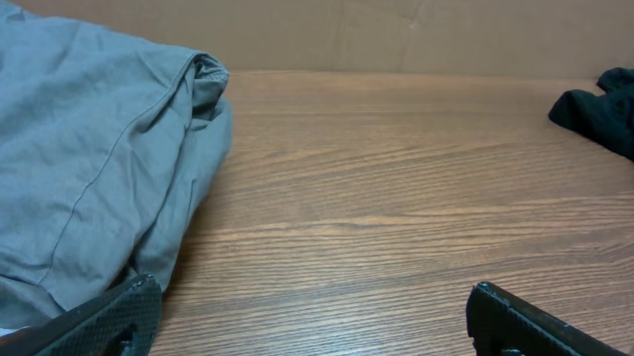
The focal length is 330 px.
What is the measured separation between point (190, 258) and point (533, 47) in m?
0.81

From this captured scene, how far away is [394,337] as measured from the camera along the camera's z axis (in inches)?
9.63

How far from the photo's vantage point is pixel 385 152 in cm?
43.5

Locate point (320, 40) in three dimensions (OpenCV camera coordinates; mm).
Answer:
(5, -251, 594)

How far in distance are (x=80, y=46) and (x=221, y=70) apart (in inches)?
4.24

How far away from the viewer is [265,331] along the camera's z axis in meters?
0.24

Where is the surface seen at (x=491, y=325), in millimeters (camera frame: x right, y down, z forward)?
(45, 38, 83)

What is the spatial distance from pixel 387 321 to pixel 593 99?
551mm

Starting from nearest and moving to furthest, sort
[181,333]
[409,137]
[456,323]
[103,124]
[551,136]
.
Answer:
1. [103,124]
2. [181,333]
3. [456,323]
4. [409,137]
5. [551,136]

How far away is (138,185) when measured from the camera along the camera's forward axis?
0.630 feet

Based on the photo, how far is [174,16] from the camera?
0.52 meters

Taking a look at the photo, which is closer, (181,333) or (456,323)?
(181,333)

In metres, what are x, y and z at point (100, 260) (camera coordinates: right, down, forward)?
(-0.107, 0.041, 0.160)

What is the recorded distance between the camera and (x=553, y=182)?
431 millimetres

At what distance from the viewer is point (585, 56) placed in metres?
0.76

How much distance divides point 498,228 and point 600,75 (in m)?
0.75

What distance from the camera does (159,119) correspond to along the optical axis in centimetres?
22.6

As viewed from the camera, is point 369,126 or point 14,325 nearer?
point 14,325

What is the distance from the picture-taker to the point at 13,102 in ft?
0.63

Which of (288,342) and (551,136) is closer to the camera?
(288,342)

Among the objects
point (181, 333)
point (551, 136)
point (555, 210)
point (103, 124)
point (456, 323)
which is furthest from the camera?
point (551, 136)

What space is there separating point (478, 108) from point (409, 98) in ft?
0.42

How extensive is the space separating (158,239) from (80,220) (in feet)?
0.13
